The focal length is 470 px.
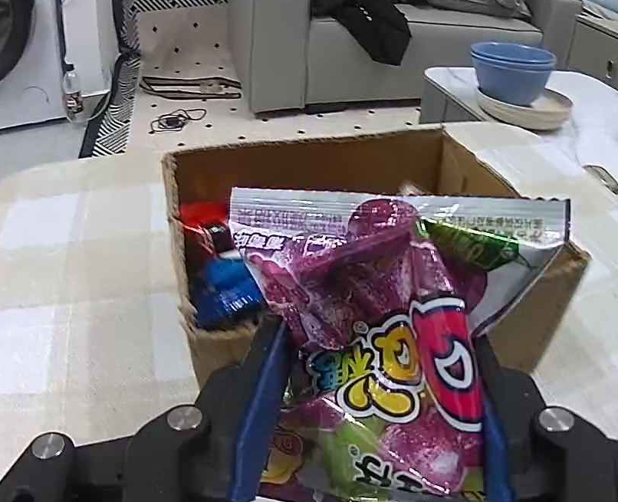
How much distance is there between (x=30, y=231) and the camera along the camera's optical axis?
1.797 ft

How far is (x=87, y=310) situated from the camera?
1.508ft

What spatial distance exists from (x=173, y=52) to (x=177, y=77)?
0.565 ft

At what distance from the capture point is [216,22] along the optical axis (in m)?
2.39

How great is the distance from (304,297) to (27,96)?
7.889ft

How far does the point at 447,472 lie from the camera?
87 millimetres

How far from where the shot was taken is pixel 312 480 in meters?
0.10

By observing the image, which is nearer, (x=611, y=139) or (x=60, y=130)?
(x=611, y=139)

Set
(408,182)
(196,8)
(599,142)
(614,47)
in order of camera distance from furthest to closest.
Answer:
(196,8), (614,47), (599,142), (408,182)

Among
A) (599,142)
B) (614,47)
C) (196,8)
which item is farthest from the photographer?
(196,8)

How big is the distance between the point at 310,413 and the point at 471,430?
0.122 ft

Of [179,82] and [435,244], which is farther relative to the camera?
[179,82]

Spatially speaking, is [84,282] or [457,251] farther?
[84,282]

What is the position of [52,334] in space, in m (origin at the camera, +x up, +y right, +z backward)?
(-0.089, -0.265, -0.432)

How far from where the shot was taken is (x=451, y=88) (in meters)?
1.26

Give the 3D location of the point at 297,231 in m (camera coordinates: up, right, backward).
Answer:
(0.005, -0.003, -0.112)

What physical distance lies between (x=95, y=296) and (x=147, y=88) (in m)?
2.14

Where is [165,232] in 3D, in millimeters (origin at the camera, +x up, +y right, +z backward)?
(20, -175, -557)

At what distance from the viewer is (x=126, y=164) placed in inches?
26.39

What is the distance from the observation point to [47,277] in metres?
0.49

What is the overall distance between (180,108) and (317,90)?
25.89 inches

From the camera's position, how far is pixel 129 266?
0.51 metres

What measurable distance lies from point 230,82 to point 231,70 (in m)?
0.14
